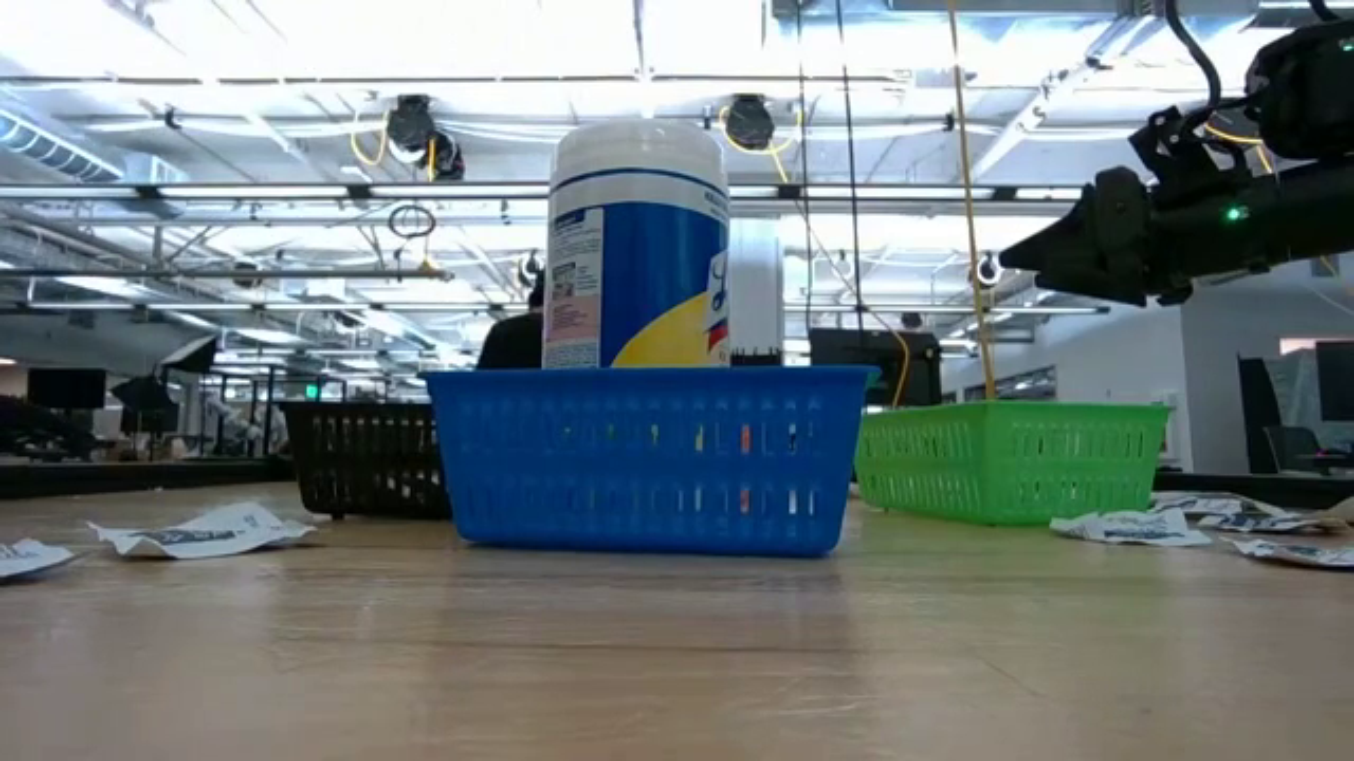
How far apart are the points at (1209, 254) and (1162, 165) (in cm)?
6.8
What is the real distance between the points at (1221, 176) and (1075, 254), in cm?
9.3
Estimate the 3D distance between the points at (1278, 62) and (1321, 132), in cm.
5.1
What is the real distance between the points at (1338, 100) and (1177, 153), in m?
0.078
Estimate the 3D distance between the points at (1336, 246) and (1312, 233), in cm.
1.7
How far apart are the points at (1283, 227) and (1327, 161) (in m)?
0.043
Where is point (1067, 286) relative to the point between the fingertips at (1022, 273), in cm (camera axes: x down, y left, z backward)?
0.8, -4.2, -1.2
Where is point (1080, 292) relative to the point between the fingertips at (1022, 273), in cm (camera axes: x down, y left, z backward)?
1.4, -4.9, -0.6
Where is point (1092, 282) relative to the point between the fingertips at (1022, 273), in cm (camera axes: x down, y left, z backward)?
0.6, -5.6, -0.2
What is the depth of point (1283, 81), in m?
0.423
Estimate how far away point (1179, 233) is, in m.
0.451
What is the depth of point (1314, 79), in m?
0.409
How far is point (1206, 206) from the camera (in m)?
0.444
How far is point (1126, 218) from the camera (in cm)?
41.6
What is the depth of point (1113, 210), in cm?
42.2
